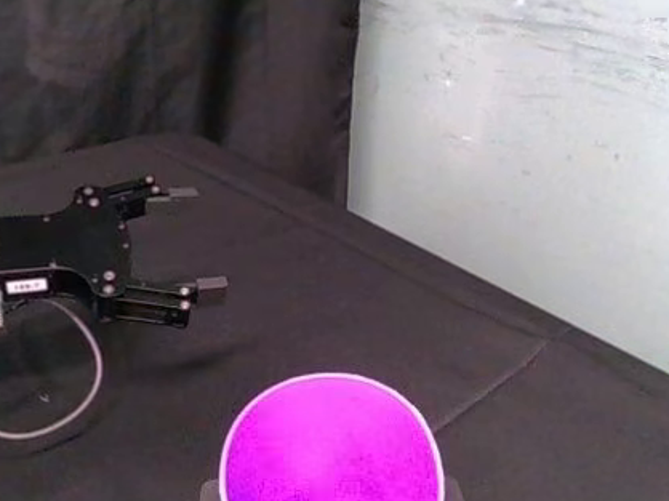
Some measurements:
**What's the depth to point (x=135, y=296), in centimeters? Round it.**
34 cm

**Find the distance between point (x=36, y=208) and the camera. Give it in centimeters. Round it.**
63 cm

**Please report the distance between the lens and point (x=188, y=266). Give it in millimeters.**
549 mm

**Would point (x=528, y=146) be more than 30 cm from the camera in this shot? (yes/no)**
yes

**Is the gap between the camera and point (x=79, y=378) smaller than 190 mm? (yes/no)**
no

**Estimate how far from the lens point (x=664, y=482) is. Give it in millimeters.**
370 mm

